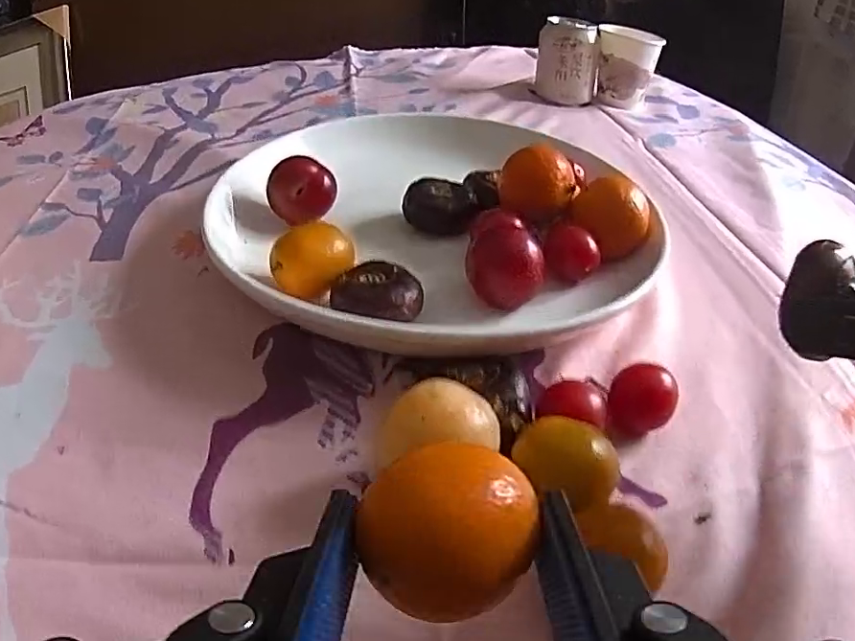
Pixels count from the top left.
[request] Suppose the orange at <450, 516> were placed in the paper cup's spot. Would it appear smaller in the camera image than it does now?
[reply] Yes
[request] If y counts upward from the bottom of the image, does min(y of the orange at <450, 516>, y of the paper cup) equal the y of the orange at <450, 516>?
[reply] Yes
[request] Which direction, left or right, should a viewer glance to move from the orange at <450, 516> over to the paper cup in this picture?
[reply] Right
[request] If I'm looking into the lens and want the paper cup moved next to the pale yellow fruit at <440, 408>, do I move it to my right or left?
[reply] Right
